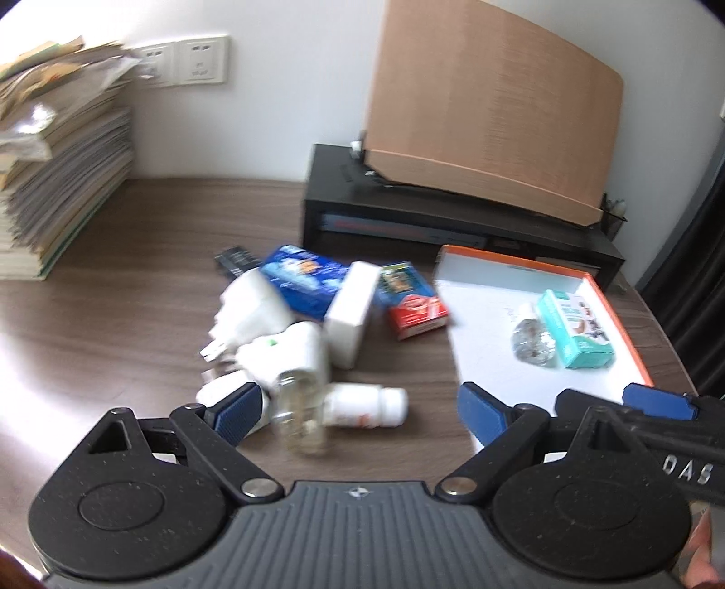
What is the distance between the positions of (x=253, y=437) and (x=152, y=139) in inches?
20.63

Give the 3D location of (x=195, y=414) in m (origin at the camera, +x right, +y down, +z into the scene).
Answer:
(-0.051, 0.033, 0.093)

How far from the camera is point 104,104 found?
0.341m

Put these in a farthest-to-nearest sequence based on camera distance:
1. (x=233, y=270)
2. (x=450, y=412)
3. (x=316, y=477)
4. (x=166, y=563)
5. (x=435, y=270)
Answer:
(x=435, y=270), (x=233, y=270), (x=450, y=412), (x=316, y=477), (x=166, y=563)

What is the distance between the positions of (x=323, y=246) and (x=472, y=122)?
9.76 inches

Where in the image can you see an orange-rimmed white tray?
(630, 338)

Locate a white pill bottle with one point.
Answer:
(365, 406)

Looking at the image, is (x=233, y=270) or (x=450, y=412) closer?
(x=450, y=412)

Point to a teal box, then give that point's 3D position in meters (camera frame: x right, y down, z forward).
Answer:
(574, 329), at (0.244, 0.022, 0.328)

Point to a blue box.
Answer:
[304,279]

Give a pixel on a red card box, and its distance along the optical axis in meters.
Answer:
(410,301), 0.337 meters

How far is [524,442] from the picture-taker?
7.5 centimetres

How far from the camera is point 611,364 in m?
0.331

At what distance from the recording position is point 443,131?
0.364m

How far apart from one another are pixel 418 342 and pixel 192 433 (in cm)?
26.7

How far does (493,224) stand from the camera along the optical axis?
1.225 feet

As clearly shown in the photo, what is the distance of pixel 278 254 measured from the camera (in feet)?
1.095

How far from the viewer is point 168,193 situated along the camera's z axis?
452 mm

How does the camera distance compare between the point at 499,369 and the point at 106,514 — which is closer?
the point at 106,514

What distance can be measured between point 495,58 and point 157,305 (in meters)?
0.489

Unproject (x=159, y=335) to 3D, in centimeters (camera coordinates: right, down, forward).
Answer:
(-18.8, 2.5, 27.5)

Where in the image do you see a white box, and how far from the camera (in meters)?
[352,313], 0.258 meters

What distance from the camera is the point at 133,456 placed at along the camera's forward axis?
6.1 centimetres
